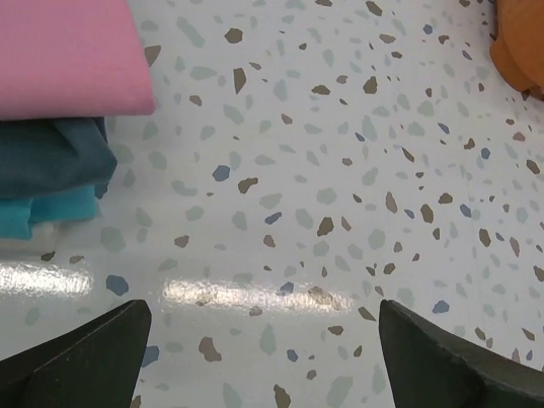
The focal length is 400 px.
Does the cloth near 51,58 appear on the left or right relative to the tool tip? Left
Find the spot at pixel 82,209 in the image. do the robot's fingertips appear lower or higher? Lower
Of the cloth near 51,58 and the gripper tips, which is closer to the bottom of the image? The gripper tips
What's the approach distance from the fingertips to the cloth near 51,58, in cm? 10.4 cm
